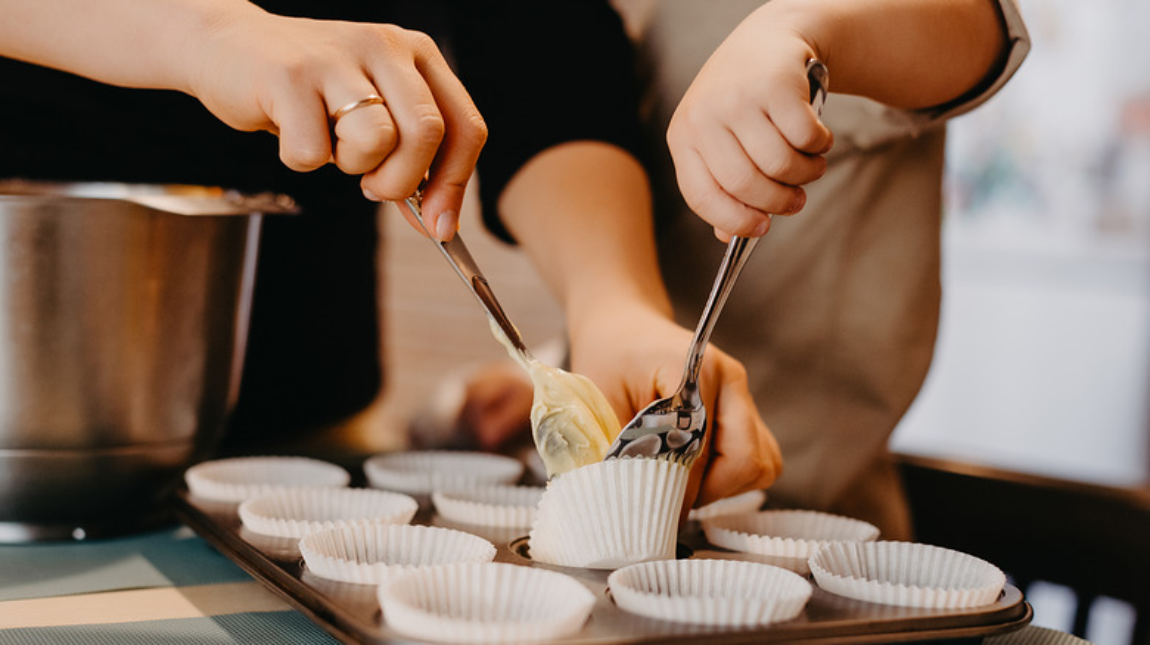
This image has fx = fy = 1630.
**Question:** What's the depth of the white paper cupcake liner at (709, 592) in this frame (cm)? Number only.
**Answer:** 59.7

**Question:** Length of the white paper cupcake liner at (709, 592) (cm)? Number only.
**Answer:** 7.3

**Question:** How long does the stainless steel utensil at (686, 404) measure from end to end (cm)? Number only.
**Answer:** 16.8

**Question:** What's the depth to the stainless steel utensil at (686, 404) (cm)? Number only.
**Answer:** 64.2

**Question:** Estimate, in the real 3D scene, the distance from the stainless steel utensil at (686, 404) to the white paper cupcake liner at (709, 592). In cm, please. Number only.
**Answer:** 8.1

